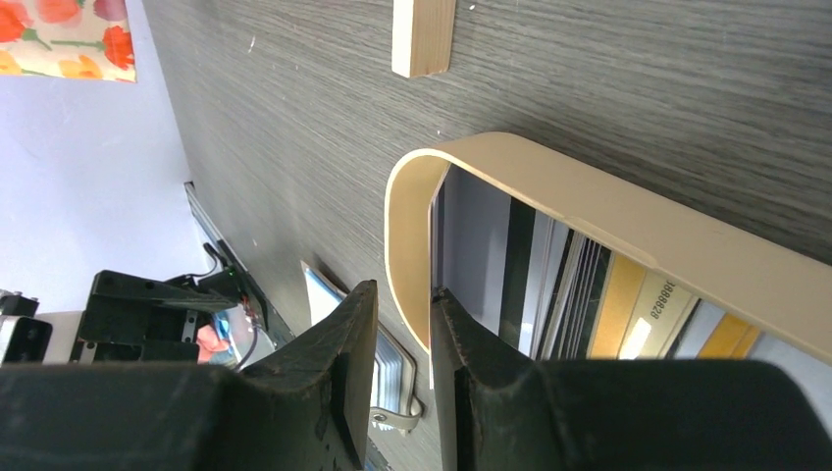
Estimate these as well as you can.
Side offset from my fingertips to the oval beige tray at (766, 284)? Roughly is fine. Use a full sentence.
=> Taken left-right from the claw, the oval beige tray at (766, 284) is located 9 cm right.
